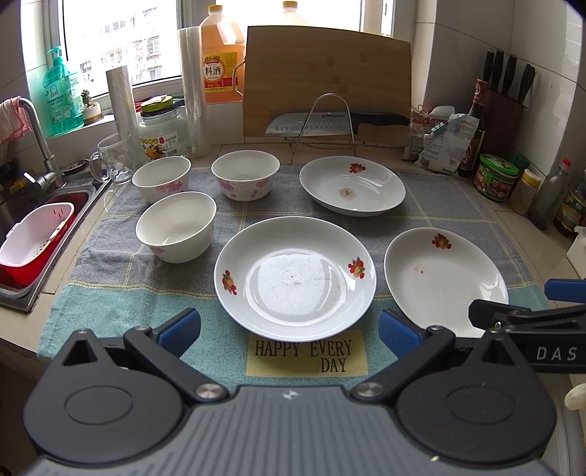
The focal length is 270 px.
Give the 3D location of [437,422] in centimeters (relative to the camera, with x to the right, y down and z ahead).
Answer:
(3.2, 3.8, 4.3)

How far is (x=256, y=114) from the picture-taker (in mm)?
495

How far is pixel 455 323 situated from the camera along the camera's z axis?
27.0cm

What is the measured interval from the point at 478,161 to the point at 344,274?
49.5 cm

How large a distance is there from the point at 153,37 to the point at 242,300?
2.498 feet

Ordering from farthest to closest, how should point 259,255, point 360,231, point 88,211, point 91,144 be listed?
1. point 91,144
2. point 88,211
3. point 360,231
4. point 259,255

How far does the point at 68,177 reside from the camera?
54.0cm

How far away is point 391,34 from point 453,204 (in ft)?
1.535

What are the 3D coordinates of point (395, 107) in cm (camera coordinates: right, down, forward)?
(22.1, -28.8, 48.9)

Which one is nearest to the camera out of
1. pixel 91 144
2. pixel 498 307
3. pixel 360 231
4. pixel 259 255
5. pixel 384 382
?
pixel 384 382

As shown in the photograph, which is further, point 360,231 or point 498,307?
point 360,231

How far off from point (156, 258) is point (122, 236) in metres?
0.099

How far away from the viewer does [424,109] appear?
55.4 centimetres

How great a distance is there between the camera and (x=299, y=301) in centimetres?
29.8

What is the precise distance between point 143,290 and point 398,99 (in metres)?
0.575

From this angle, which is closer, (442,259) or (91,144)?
(442,259)

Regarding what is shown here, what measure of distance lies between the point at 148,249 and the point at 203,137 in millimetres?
311

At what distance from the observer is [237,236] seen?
1.086 ft

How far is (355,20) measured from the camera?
1.770 ft

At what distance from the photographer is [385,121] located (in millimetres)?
486

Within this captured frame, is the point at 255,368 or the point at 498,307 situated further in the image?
the point at 255,368

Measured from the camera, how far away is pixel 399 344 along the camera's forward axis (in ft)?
0.366

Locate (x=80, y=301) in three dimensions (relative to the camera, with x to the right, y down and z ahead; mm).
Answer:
(-281, 76, 281)
